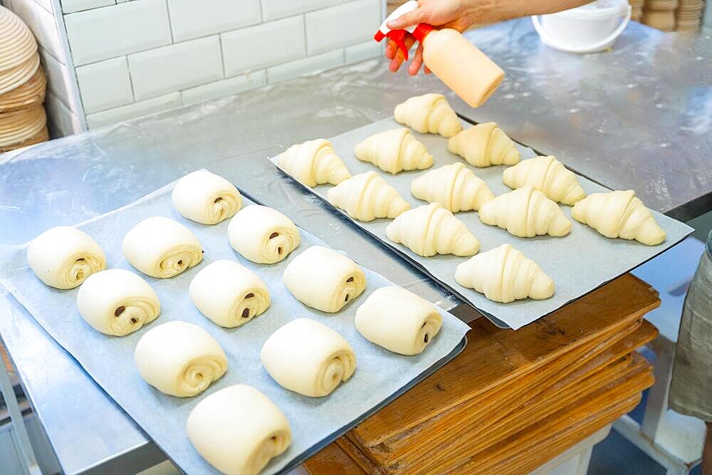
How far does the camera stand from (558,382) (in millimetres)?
1545

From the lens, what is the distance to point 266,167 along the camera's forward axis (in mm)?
1775

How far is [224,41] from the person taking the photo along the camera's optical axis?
2.09 meters

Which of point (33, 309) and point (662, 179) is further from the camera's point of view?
point (662, 179)

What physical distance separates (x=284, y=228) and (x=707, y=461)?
3.95ft

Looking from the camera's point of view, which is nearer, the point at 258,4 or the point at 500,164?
the point at 500,164

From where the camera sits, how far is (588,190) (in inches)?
63.8

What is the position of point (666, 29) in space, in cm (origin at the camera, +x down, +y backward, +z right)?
(-80, -273, 120)

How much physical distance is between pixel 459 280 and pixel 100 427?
0.68 meters

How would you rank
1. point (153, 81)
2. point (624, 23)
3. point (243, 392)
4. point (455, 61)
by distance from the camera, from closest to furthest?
point (243, 392), point (455, 61), point (153, 81), point (624, 23)

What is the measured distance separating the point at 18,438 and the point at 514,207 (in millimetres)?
1308

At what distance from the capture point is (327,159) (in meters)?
1.65

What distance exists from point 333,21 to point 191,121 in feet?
2.01

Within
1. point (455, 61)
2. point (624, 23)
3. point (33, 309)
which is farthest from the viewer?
point (624, 23)

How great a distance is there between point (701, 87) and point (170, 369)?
6.01 ft

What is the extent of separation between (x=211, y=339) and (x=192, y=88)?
1.15m

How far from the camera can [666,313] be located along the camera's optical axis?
7.00 ft

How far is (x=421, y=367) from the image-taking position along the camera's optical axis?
119 centimetres

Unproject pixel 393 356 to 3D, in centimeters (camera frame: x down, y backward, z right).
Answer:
(20, -122, 6)

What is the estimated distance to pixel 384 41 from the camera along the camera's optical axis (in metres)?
2.47

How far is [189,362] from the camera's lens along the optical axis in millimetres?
1110

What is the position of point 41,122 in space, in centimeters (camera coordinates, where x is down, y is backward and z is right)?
(-33, -205, -91)

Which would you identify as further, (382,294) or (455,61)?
(455,61)
